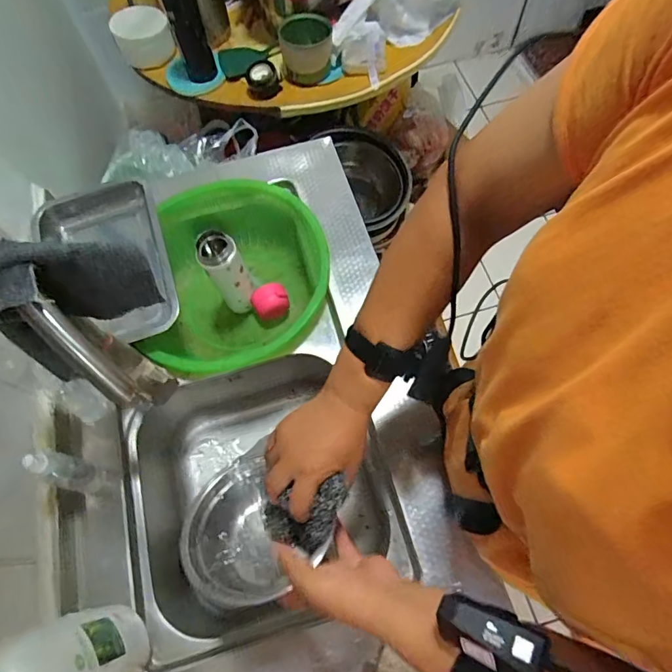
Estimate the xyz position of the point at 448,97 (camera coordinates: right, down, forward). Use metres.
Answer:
(0.369, -0.779, 1.504)

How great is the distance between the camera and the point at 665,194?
0.21 meters

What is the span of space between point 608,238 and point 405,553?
0.50 meters

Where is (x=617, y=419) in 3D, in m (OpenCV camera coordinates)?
(0.135, 0.040, 0.217)

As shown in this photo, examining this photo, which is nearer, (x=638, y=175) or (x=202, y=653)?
(x=638, y=175)

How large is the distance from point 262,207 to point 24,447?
55.1cm

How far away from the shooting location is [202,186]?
82.4 centimetres

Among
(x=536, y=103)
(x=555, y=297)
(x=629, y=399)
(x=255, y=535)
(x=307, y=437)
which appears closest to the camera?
(x=629, y=399)

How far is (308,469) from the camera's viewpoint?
0.43 m

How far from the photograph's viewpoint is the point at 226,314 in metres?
0.86

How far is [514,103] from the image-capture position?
13.33 inches

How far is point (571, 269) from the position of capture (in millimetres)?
258

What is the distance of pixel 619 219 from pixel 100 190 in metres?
0.79

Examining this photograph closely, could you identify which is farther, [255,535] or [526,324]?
[255,535]

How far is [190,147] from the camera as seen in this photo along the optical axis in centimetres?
97.6

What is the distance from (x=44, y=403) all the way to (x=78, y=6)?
114.9cm

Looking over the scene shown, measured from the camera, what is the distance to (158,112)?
1.46m

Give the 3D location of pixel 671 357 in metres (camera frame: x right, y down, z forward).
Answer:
(0.145, 0.009, 0.197)

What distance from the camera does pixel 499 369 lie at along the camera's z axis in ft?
1.10

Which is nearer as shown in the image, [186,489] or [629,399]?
[629,399]

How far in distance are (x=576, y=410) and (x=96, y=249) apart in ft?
1.25

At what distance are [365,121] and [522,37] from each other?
845 millimetres

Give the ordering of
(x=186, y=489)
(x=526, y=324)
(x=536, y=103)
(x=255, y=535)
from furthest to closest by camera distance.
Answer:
(x=186, y=489)
(x=255, y=535)
(x=536, y=103)
(x=526, y=324)
